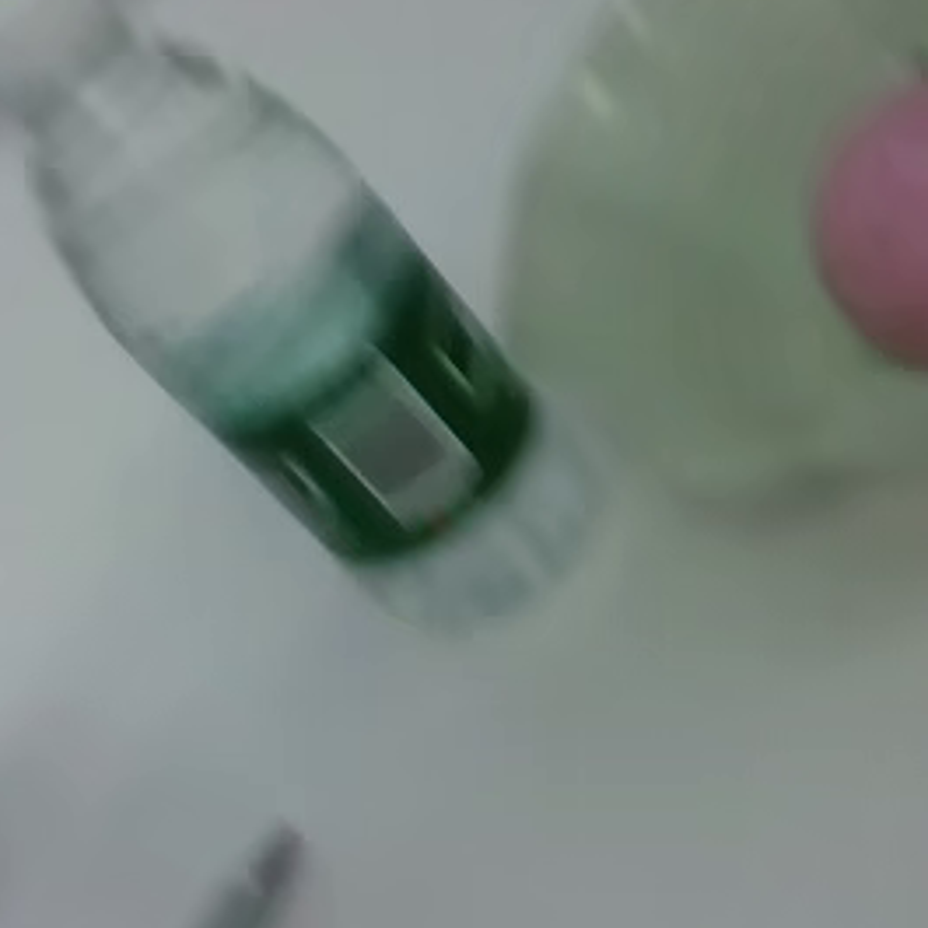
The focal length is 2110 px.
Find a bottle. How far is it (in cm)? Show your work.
Location: (211, 222)
Opposite edges: (144, 369), (359, 178)
Size in pixels = √((359 - 144)² + (369 - 178)²) = 288 px
Real size ≈ 5.7 cm
Distance from the camera = focal length · real size / size in pixels = 2110 · 5.7 / 288 = 41.8 cm
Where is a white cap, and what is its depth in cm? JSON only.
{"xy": [8, 8], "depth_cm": 37.9}
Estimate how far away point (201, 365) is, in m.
0.42
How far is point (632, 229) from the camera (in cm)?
47.3
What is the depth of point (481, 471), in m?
0.44
